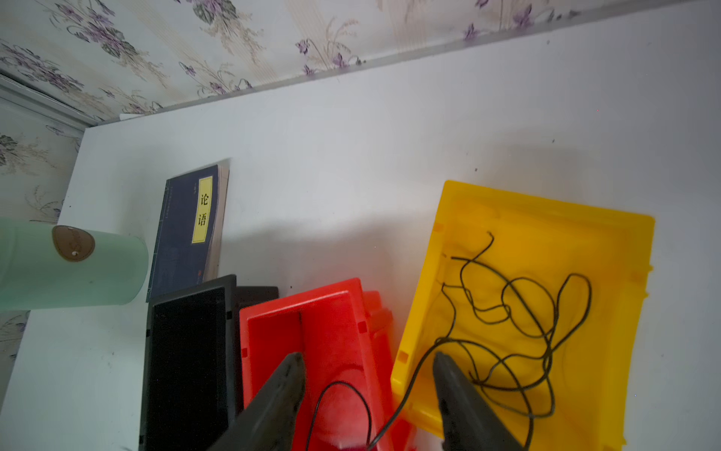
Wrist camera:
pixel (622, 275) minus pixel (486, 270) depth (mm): -86
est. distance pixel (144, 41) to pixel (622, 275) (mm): 600
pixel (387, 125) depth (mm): 304
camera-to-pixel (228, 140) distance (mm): 396
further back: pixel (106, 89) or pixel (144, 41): pixel (106, 89)
